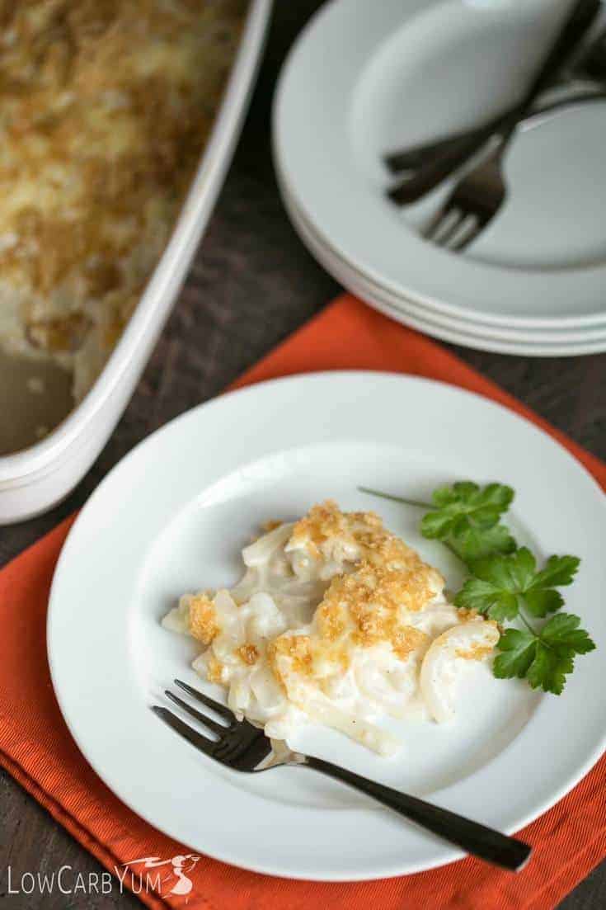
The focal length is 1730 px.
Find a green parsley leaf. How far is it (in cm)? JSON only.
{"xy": [516, 585], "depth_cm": 65.0}
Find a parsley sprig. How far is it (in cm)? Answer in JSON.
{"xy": [507, 582], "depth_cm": 64.8}
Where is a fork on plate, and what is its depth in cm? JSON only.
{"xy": [278, 753], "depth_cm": 61.2}
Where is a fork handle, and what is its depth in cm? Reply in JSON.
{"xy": [435, 819], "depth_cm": 58.1}
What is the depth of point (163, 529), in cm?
68.4
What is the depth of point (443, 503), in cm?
67.7
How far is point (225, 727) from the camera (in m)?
0.620
